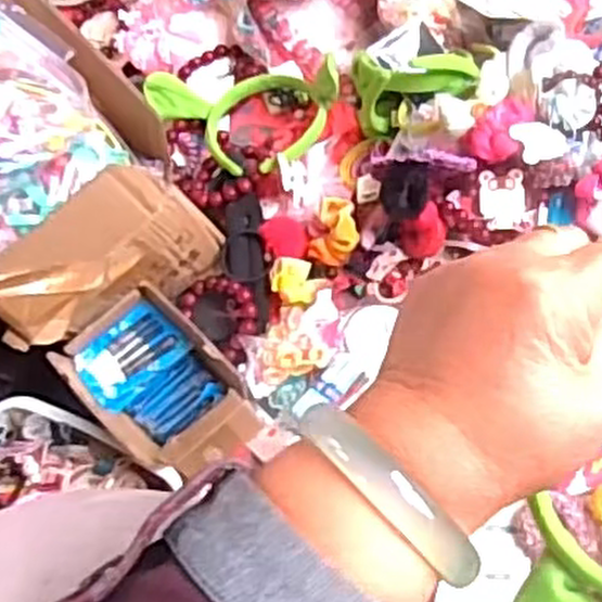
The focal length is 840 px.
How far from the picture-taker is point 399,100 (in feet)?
2.735

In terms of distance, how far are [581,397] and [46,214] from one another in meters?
0.476

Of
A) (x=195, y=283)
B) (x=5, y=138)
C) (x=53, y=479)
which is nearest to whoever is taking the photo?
(x=5, y=138)

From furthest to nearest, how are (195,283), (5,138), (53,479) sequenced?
(195,283)
(53,479)
(5,138)

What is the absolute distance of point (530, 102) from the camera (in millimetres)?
768

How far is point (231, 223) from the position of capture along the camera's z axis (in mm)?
837

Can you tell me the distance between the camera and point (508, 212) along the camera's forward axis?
76.1 centimetres

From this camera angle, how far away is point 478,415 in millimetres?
251

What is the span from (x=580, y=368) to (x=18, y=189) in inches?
18.80

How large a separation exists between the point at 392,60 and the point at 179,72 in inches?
9.01

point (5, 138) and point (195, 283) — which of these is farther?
point (195, 283)

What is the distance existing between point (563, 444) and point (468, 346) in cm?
4.1

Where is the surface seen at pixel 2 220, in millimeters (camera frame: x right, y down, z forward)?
(-204, -59, 633)

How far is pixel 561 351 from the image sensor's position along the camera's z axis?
24.7 centimetres

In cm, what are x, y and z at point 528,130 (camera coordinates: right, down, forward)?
(20.7, -15.5, 73.7)

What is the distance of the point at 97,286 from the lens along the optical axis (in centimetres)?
68.7

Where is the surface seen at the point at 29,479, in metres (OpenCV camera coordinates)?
(-0.210, 0.140, 0.738)

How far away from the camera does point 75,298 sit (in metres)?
0.675

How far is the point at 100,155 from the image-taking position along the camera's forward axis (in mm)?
647

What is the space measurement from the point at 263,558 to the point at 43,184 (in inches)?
17.54

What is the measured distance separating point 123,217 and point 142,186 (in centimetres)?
3.1
